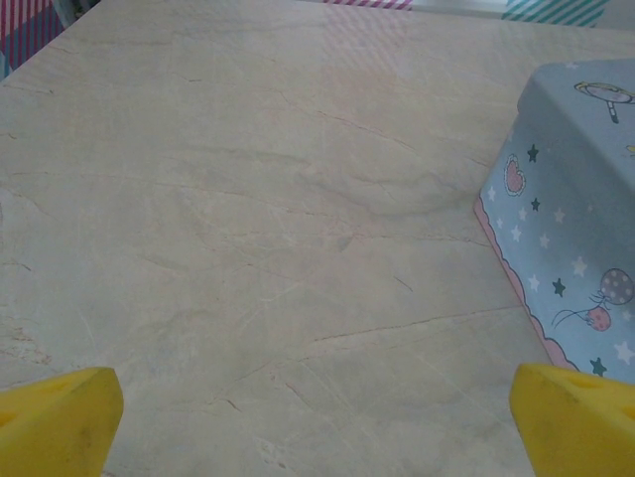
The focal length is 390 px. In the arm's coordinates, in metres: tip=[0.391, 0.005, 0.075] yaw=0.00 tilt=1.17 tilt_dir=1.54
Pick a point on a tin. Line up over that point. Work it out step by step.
Tin: at (571, 219)
Going straight down, the gripper lands at: (306, 447)
Gap right in the picture ~ 0.093 m
Gap up in the picture ~ 0.061 m
Picture right, in the arm's axes = (cos(yaw), sin(yaw)) = (cos(0.00), sin(0.00)) = (1.000, 0.000)
Picture up, in the arm's axes = (-sin(yaw), cos(yaw)) = (0.000, 1.000)
Move = gap right * picture right + gap up * picture up = 0.093 * (1.000, 0.000) + 0.061 * (0.000, 1.000) = (0.093, 0.061) m
Target = tip + move = (0.391, 0.005) + (0.093, 0.061) = (0.484, 0.066) m
Length of the move = sqrt(0.093**2 + 0.061**2) = 0.111 m
Already lined up (within 0.02 m)? 0.111 >= 0.02, so no
